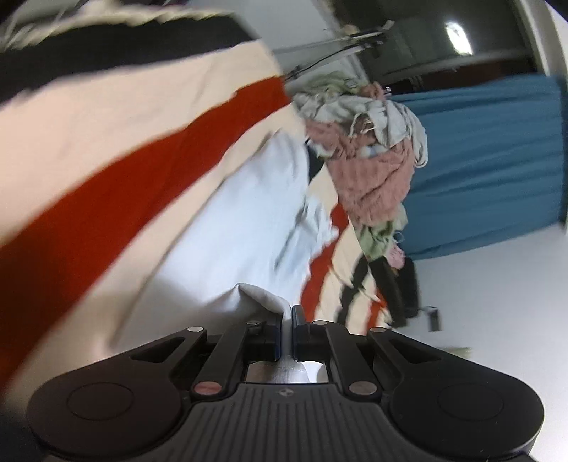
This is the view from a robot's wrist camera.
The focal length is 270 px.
Please tell me the depth of the blue curtain at x=490, y=160 as seen from the camera. In millimetres, please.
Answer:
1406 mm
Please tell me the depth of the striped blanket at x=107, y=149 as seen from the camera. In millimetres, please.
Answer:
212 mm
Please tell me the depth of the spot at x=509, y=244 as seen from the camera. In millimetres, please.
Answer:
1679 mm
Please tell me the depth of the white garment at x=245, y=227 as seen from the camera. In millimetres, please.
Answer:
388 mm
Please tell me the depth of the spot at x=455, y=273 as seen from the camera. In millimetres, please.
Answer:
1859 mm
Please tell me the depth of the spot at x=332, y=94 as seen from the camera. In millimetres, please.
Answer:
1211 mm
